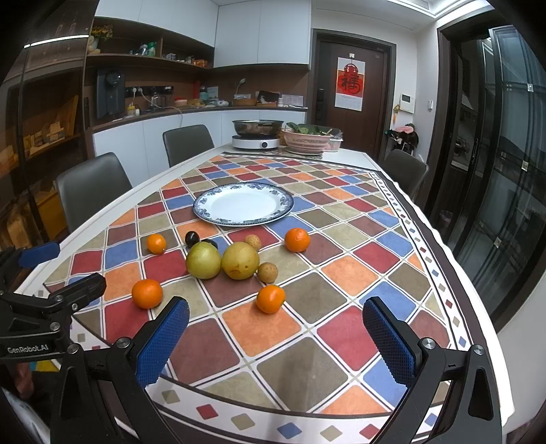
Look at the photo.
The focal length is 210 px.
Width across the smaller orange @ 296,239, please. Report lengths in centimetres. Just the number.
3.9
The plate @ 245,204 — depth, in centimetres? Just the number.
46.0
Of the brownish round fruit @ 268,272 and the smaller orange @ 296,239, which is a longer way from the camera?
smaller orange
